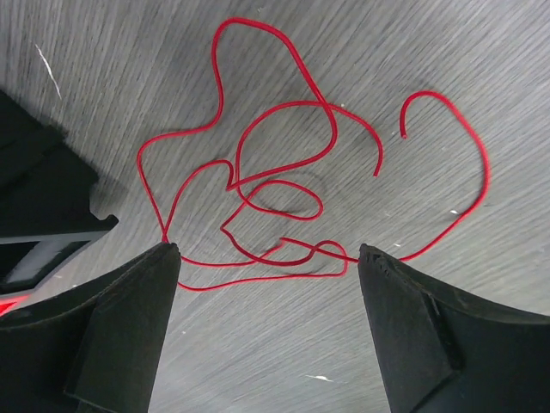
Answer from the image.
Q: Depth comparison between the point at 403,101 and the point at 36,146: which is farther?
A: The point at 36,146.
Q: Can you tell how far the point at 320,201 is from the camera in centimeters? A rough figure will do. Write numbers in words.
A: Eighteen centimetres.
Q: Would you say the point at 291,84 is behind the point at 493,27, depth-wise, from the camera's view?
A: Yes.
Q: Given the point at 15,111 and the point at 227,331, return the one farther from the camera.
A: The point at 227,331.
Q: what's the real distance the point at 36,146 to the point at 320,201
Report lengths in centimeters. A rough figure will do. Write numbers in words.
A: Fifteen centimetres.
